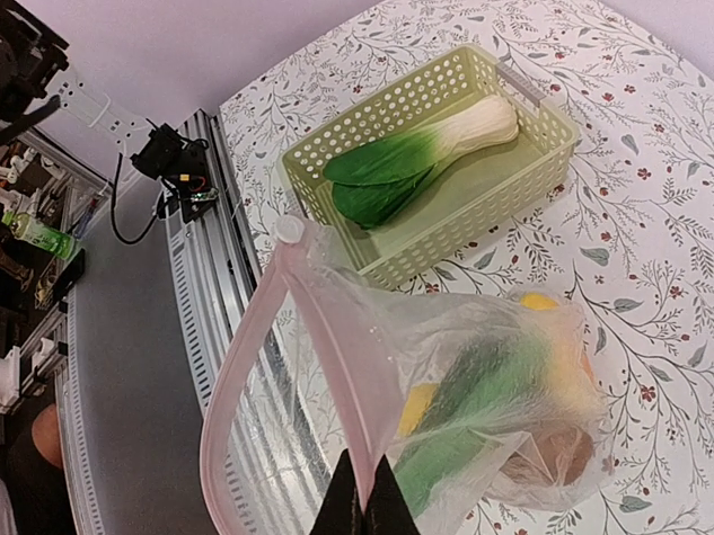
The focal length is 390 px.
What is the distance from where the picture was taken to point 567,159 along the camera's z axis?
34.2 cm

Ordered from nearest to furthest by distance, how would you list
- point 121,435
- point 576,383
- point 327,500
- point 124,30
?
point 327,500 → point 576,383 → point 121,435 → point 124,30

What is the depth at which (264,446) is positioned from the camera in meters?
0.410

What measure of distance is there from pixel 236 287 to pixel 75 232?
686mm

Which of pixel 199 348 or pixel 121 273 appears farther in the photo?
pixel 121 273

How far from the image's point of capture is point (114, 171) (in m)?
0.786

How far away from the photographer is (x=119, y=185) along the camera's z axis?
79.1 centimetres

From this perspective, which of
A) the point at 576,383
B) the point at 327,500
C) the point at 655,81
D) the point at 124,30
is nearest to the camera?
the point at 327,500

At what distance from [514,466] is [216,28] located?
2.781ft

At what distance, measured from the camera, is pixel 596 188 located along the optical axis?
0.367 metres

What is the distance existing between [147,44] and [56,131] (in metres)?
0.286

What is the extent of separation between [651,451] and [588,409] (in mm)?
109

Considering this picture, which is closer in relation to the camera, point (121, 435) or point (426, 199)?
point (426, 199)

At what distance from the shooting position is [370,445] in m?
0.083

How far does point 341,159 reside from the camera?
438mm

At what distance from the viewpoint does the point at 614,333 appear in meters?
0.310

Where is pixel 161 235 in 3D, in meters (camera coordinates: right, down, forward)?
(-0.355, -0.057, 0.638)

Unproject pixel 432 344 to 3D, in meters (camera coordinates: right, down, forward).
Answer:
(0.053, 0.054, 0.263)

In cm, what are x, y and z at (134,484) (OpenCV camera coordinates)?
(-34.5, 33.8, 46.3)

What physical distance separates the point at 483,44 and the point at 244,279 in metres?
0.510

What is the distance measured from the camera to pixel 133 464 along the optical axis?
0.478 meters

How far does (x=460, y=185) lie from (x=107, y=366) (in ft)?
2.138

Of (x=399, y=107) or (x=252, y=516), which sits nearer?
(x=252, y=516)
